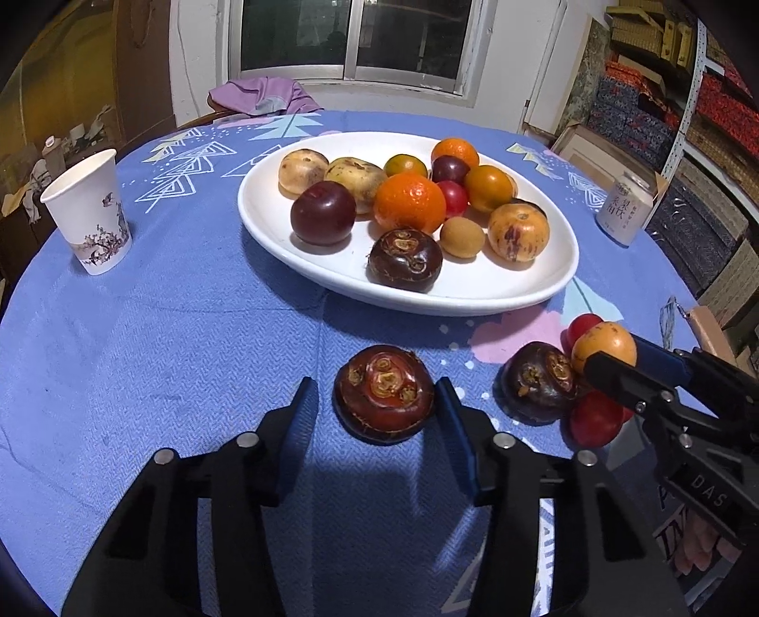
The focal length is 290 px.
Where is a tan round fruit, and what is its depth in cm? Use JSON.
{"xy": [462, 238], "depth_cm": 17.0}
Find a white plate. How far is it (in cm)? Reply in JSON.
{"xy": [475, 288], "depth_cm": 17.0}
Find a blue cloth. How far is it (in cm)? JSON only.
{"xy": [175, 348], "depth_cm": 12.8}
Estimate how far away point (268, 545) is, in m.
0.081
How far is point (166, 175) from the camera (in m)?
0.259
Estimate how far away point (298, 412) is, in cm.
9.4
